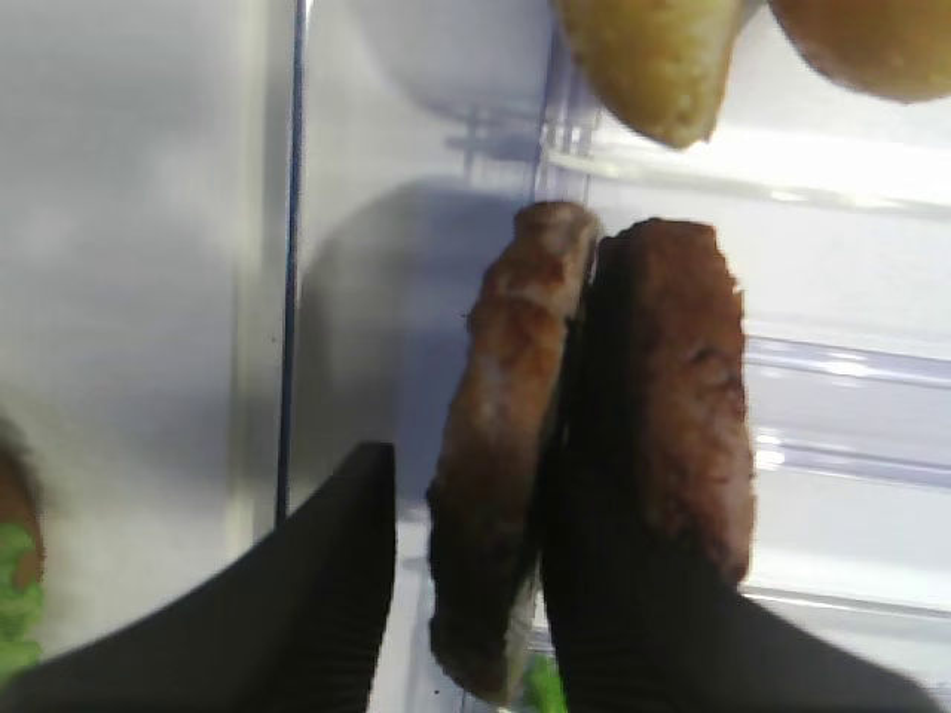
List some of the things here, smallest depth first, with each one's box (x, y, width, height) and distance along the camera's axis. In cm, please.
1. yellow brown potato: [553, 0, 190, 149]; 9.0 cm
2. brown food item: [770, 0, 181, 102]; 9.9 cm
3. brown food item: [572, 218, 183, 363]; 10.2 cm
4. brown food item: [426, 202, 174, 502]; 10.3 cm
5. clear plastic tray: [536, 9, 415, 691]; 17.5 cm
6. clear plastic tray: [0, 0, 294, 657]; 17.7 cm
7. green broccoli: [0, 523, 43, 163]; 19.4 cm
8. brown food item: [0, 417, 45, 171]; 19.7 cm

